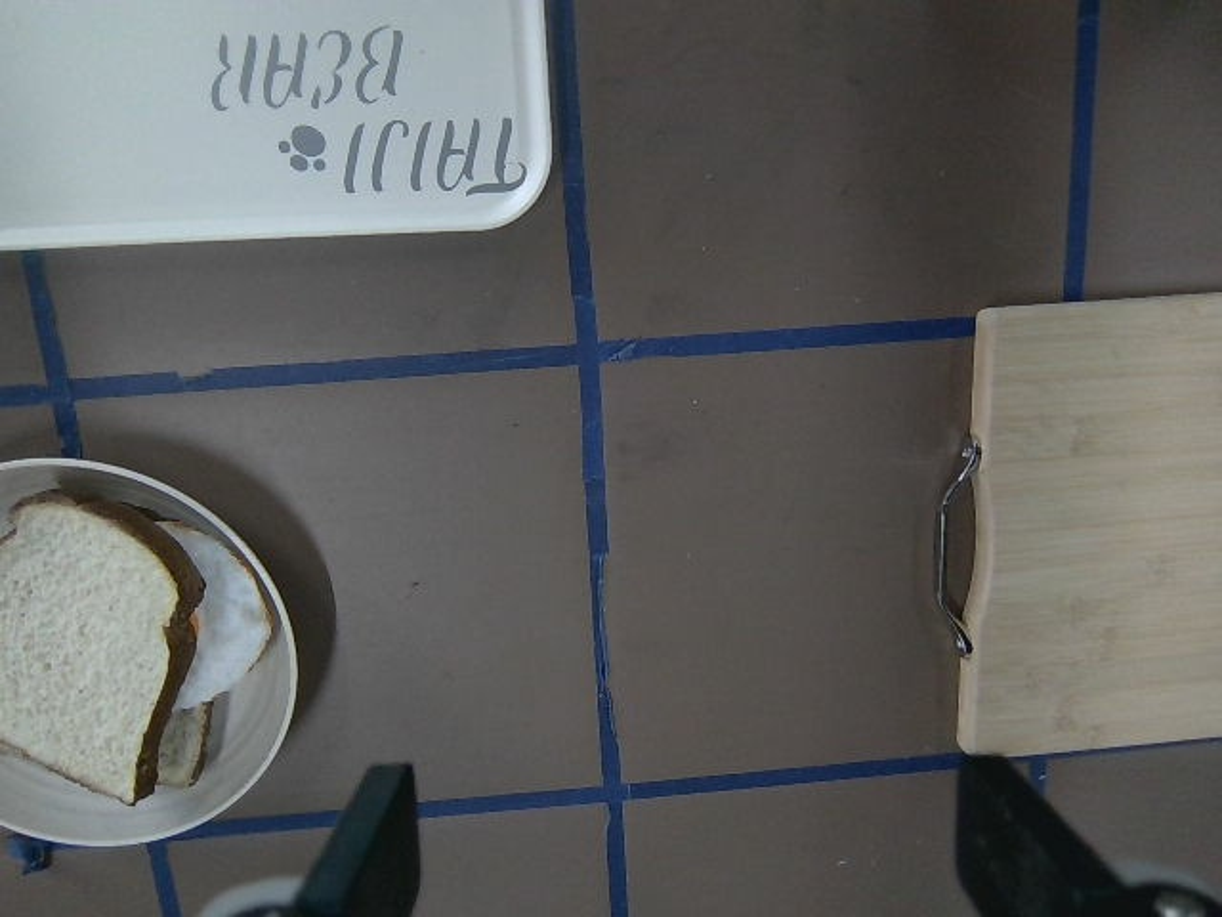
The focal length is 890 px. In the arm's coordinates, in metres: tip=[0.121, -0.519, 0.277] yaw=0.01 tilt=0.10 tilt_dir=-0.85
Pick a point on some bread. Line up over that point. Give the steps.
Bread: at (100, 591)
Spot straight below the gripper: (603, 473)
Gap right in the picture ≈ -0.223 m
Gap up in the picture ≈ -0.035 m
Picture right, in the arm's axes = (cos(yaw), sin(yaw)) = (cos(0.01), sin(0.01)) = (1.000, 0.010)
Picture up, in the arm's axes = (-sin(yaw), cos(yaw)) = (-0.010, 1.000)
Move = gap right · picture right + gap up · picture up = -0.223 · (1.000, 0.010) + (-0.035) · (-0.010, 1.000) = (-0.223, -0.037) m
New position = tip + move = (0.121, -0.519) + (-0.223, -0.037) = (-0.102, -0.556) m
Length of the move = √((-0.223)² + (-0.037)²) = 0.226 m
Lined up before the move (within 0.02 m)? 0.226 ≥ 0.02, so no
